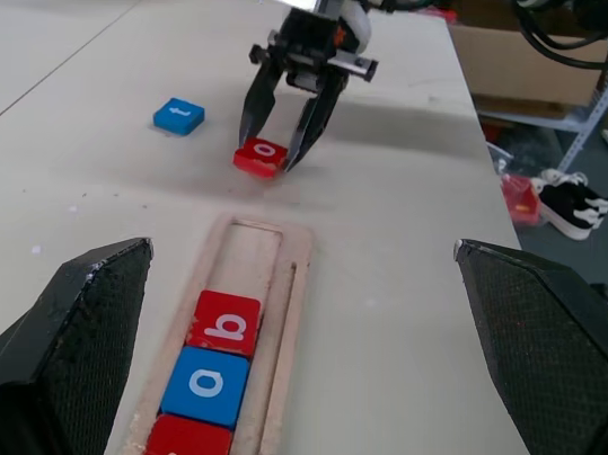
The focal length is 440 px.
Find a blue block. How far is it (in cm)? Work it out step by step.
Position in the image: (208, 383)
Endpoints: (171, 377), (242, 394)
Size in pixels = sqrt((242 - 171)**2 + (394 - 377)**2) = 73 px
Actual size ~ 3.0 cm
Depth = focal length * actual size / size in pixels = 440 * 3.0 / 73 = 18.1 cm
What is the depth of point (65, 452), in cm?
6.3
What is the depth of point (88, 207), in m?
0.260
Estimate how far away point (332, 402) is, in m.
0.187
